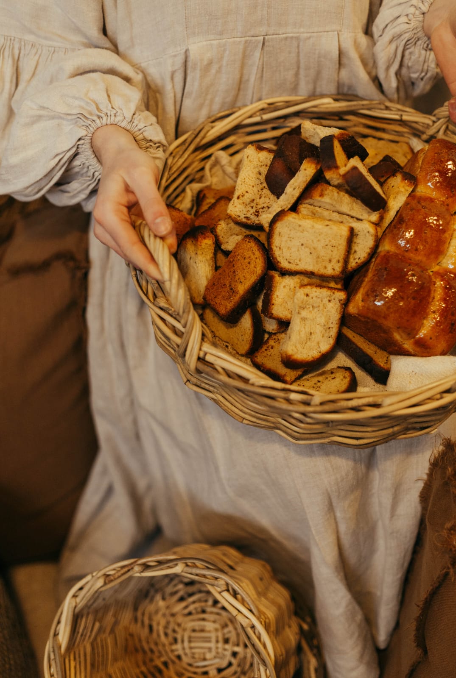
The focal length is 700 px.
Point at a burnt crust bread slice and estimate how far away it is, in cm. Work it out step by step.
Pixel: (237, 280)
Endpoints: (220, 317), (258, 240)
Apparent span = √((258 − 220)² + (317 − 240)²) = 86 px
Physical span ≈ 9.6 cm
Distance = focal length × physical span ÷ apparent span = 700 × 9.6 ÷ 86 = 78.1 cm
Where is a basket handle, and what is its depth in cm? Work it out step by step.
Pixel: (172, 292)
Endpoints: (138, 218), (195, 368)
Apparent span = √((195 − 138)² + (368 − 218)²) = 160 px
Physical span ≈ 15.1 cm
Distance = focal length × physical span ÷ apparent span = 700 × 15.1 ÷ 160 = 66.1 cm
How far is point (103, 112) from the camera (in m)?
0.79
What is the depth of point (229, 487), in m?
0.86
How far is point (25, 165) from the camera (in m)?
0.80
